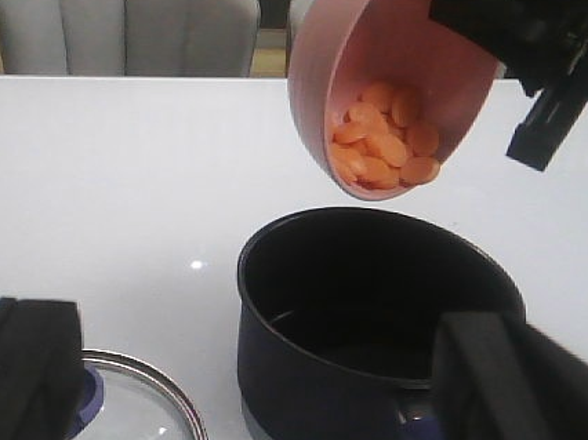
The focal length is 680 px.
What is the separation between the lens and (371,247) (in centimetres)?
47.7

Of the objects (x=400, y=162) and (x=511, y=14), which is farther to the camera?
(x=400, y=162)

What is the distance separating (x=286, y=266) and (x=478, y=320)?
371mm

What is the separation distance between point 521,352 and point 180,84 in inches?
32.59

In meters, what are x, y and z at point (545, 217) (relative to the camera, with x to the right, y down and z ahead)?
(0.247, -0.003, 0.681)

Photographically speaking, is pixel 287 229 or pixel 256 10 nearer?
pixel 287 229

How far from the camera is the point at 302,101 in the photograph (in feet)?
0.98

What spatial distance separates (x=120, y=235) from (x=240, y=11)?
0.76 metres

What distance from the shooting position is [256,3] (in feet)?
4.03

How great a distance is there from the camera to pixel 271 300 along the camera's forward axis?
0.48 m

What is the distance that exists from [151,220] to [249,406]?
9.11 inches

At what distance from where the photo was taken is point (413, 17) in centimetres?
35.1

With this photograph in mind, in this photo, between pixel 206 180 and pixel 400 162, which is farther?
pixel 206 180

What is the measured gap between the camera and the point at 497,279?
422mm

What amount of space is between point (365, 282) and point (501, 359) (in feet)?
1.32

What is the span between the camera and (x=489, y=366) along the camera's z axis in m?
0.10

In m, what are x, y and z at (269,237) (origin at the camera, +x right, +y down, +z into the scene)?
(-0.016, 0.012, 0.445)

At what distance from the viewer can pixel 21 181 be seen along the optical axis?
62.8 centimetres

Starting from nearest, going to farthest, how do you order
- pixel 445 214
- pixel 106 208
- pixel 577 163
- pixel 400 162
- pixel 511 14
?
pixel 511 14 < pixel 400 162 < pixel 106 208 < pixel 445 214 < pixel 577 163

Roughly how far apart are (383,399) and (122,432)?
0.16 metres

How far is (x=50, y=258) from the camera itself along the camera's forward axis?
1.752 ft

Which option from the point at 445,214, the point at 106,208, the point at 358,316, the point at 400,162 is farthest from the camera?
the point at 445,214

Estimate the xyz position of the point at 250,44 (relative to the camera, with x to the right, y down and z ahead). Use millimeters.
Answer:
(-80, -325, 1239)
